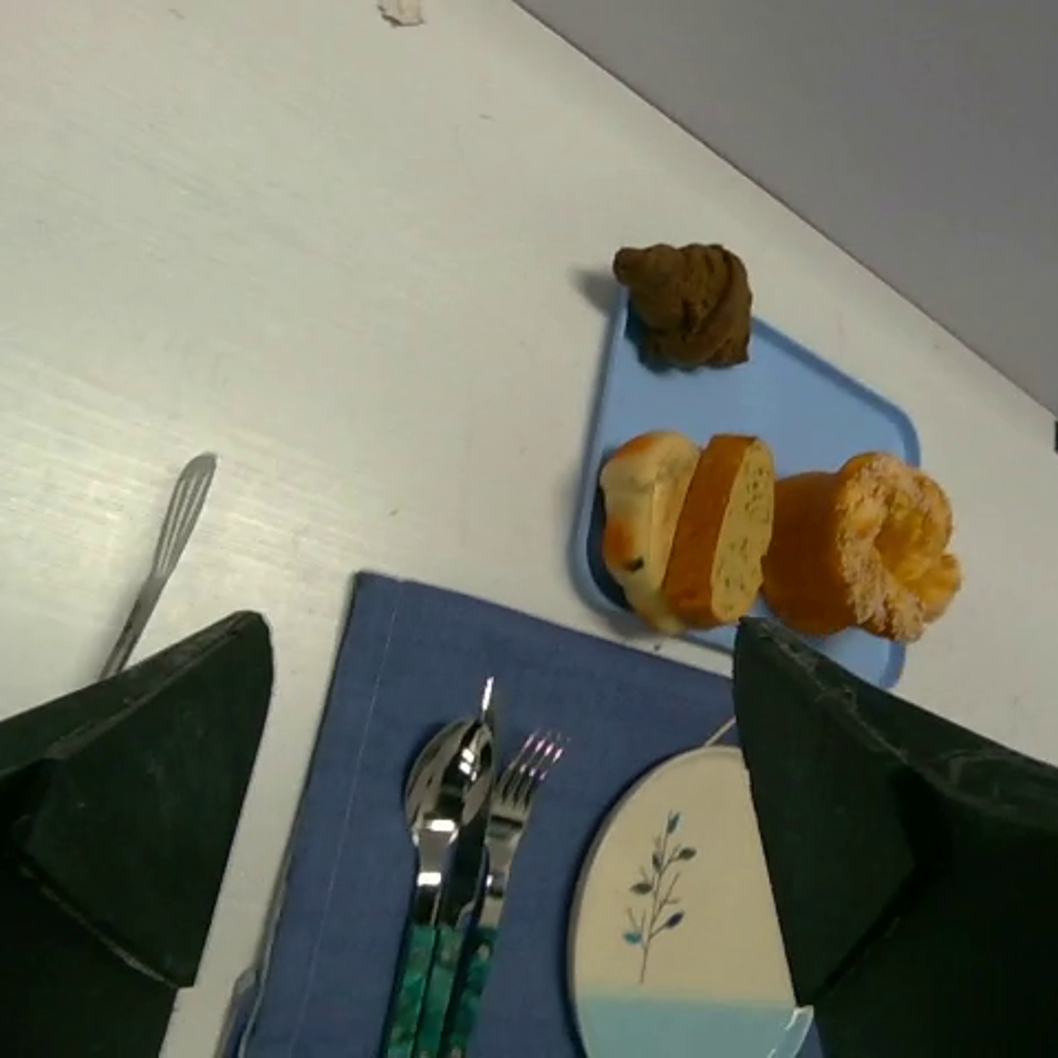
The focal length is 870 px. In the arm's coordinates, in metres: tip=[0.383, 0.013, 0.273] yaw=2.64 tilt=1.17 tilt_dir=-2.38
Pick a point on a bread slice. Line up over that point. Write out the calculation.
Bread slice: at (726, 519)
Spot straight below the gripper: (161, 670)
Error right in the image ≈ 0.257 m
Error up in the image ≈ 0.083 m
Image right, in the arm's axes = (cos(yaw), sin(yaw)) = (cos(2.64), sin(2.64)) = (-0.877, 0.481)
Image up, in the arm's axes = (-sin(yaw), cos(yaw)) = (-0.481, -0.877)
Move = error right * image right + error up * image up = 0.257 * (-0.877, 0.481) + 0.083 * (-0.481, -0.877) = (-0.265, 0.051) m
Target = tip + move = (0.383, 0.013) + (-0.265, 0.051) = (0.118, 0.064) m
Distance to move = sqrt((-0.265)^2 + 0.051^2) = 0.270 m
Lined up before the move (within 0.02 m)? 0.270 >= 0.02, so no
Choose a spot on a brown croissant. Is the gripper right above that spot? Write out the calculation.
Brown croissant: at (691, 296)
Spot straight below the gripper: (161, 670)
Error right in the image ≈ 0.252 m
Error up in the image ≈ 0.214 m
Image right, in the arm's axes = (cos(yaw), sin(yaw)) = (cos(2.64), sin(2.64)) = (-0.877, 0.481)
Image up, in the arm's axes = (-sin(yaw), cos(yaw)) = (-0.481, -0.877)
Move = error right * image right + error up * image up = 0.252 * (-0.877, 0.481) + 0.214 * (-0.481, -0.877) = (-0.324, -0.066) m
Target = tip + move = (0.383, 0.013) + (-0.324, -0.066) = (0.059, -0.053) m
Distance to move = sqrt((-0.324)^2 + (-0.066)^2) = 0.331 m
Lined up (within 0.02 m)? 0.331 >= 0.02, so no
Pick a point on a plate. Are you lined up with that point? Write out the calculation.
Plate: at (682, 975)
Spot straight below the gripper: (161, 670)
Error right in the image ≈ 0.289 m
Error up in the image ≈ -0.163 m
Image right, in the arm's axes = (cos(yaw), sin(yaw)) = (cos(2.64), sin(2.64)) = (-0.877, 0.481)
Image up, in the arm's axes = (-sin(yaw), cos(yaw)) = (-0.481, -0.877)
Move = error right * image right + error up * image up = 0.289 * (-0.877, 0.481) + (-0.163) * (-0.481, -0.877) = (-0.175, 0.282) m
Target = tip + move = (0.383, 0.013) + (-0.175, 0.282) = (0.208, 0.295) m
Distance to move = sqrt((-0.175)^2 + 0.282^2) = 0.332 m
Lined up (within 0.02 m)? 0.332 >= 0.02, so no
